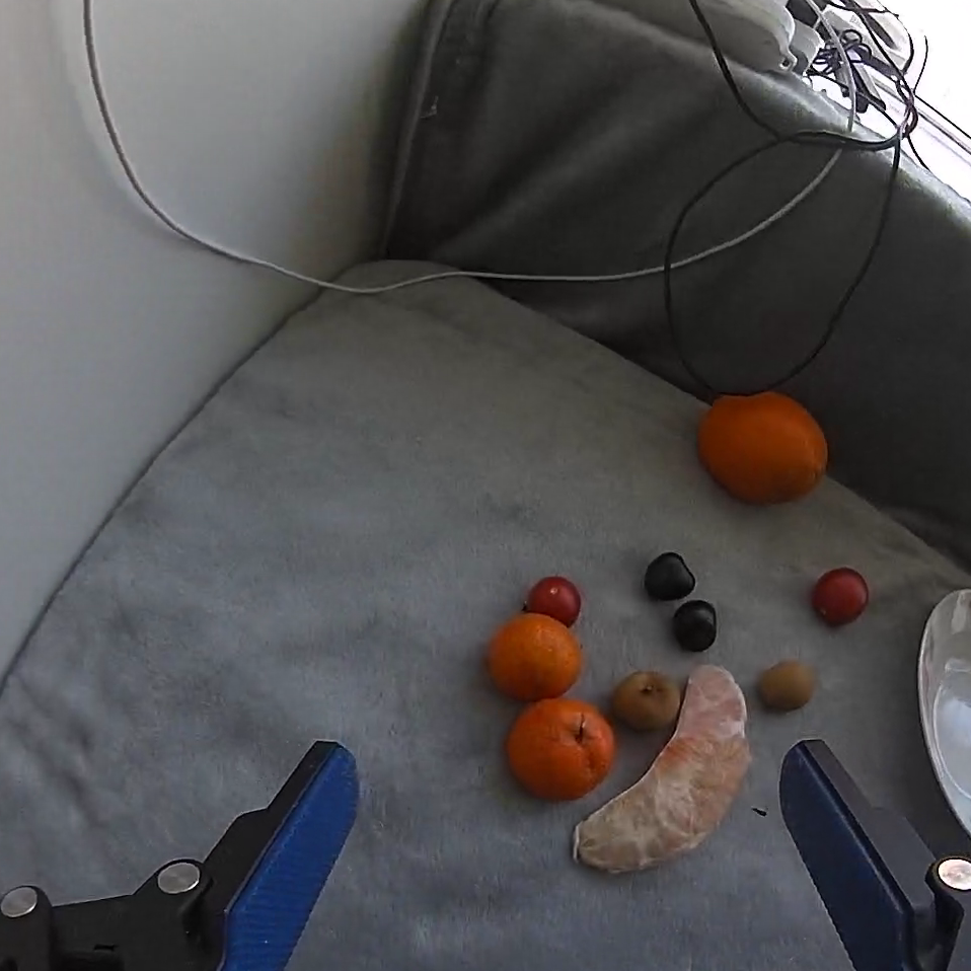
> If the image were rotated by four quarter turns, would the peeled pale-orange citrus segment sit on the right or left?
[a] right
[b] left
a
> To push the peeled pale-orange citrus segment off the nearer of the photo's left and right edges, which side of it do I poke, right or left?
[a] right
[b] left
b
